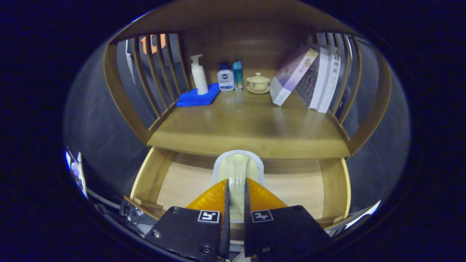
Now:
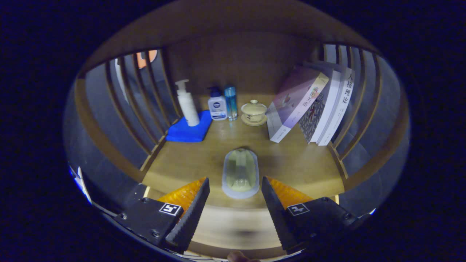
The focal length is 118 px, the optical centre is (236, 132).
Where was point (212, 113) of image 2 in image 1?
[220, 84]
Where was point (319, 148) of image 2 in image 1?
[319, 115]
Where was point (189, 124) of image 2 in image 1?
[199, 93]
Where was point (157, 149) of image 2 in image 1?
[167, 113]
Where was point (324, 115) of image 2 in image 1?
[319, 82]
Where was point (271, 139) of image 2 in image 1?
[274, 101]
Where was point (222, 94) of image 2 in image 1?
[230, 67]
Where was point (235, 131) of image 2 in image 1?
[240, 98]
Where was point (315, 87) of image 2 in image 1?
[307, 58]
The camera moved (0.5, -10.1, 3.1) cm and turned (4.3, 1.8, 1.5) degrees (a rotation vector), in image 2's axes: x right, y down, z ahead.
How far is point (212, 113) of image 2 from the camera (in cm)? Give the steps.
In image 1: (220, 84)
Lens distortion: too large to triangulate
Estimated depth ~ 39.9 cm
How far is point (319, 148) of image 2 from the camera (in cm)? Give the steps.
In image 1: (319, 115)
Lens distortion: too large to triangulate
Estimated depth ~ 27.6 cm
